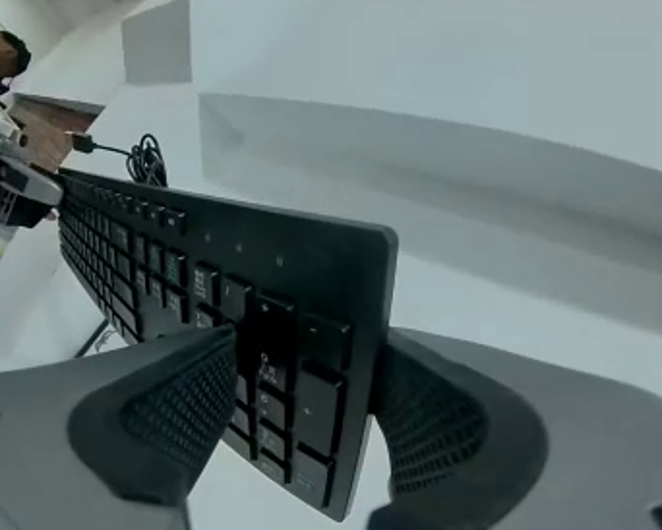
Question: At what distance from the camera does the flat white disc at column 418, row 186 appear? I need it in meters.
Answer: not in this picture

Question: How far does the camera sit from the keyboard at column 175, row 258? I need it in meters.
Answer: 0.117

